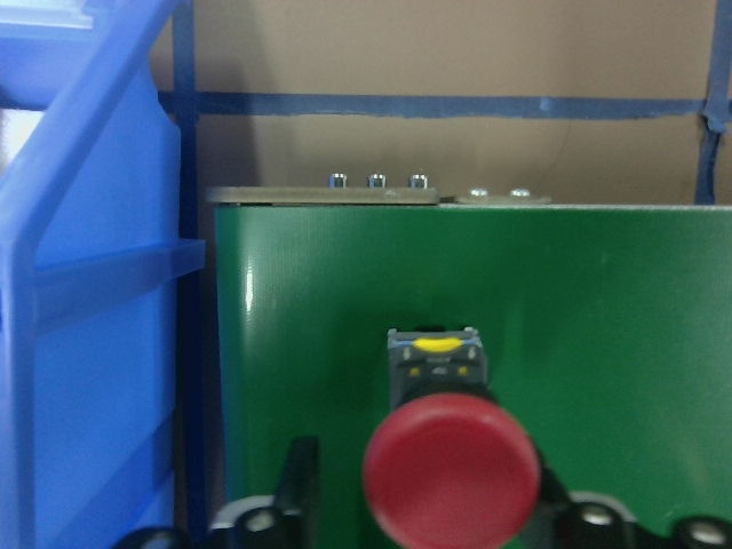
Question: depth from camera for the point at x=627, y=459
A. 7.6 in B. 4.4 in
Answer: A

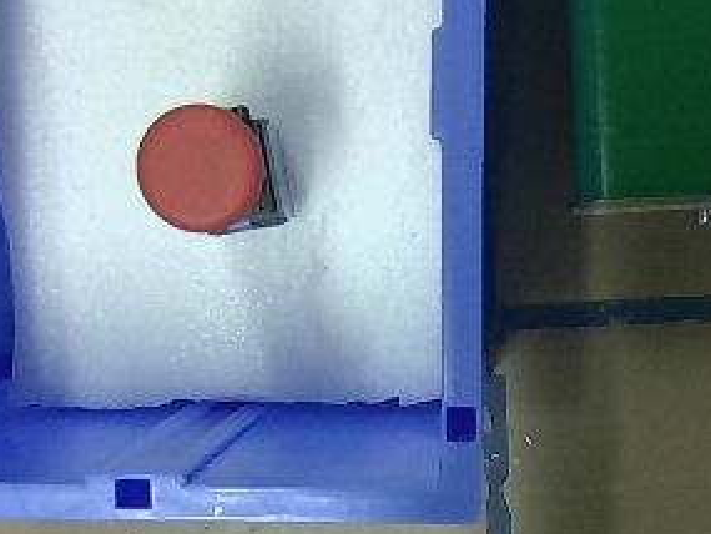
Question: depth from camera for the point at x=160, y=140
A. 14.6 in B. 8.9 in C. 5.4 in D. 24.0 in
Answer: A

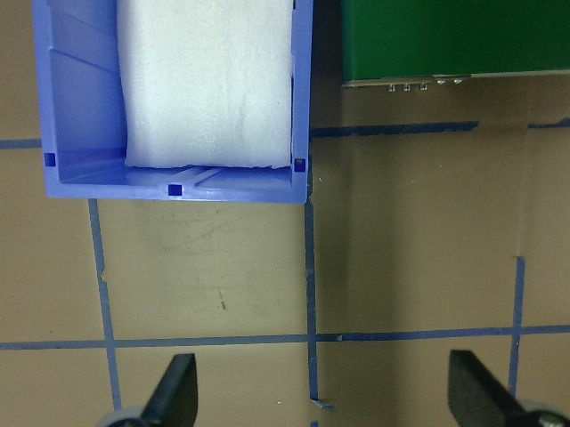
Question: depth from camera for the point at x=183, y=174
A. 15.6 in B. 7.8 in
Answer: A

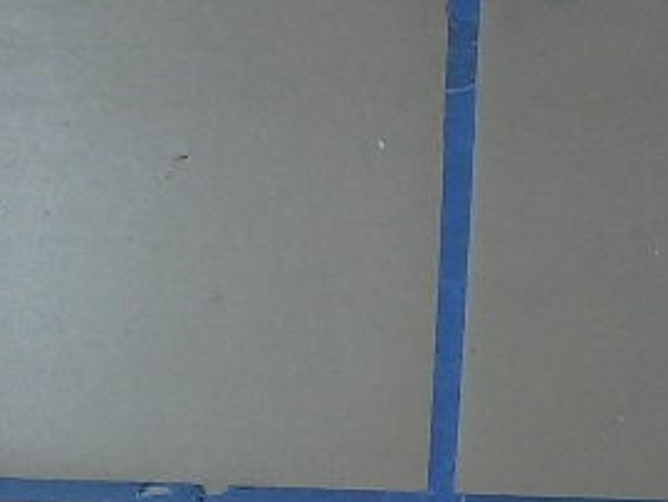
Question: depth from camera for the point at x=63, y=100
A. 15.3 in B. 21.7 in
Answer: A

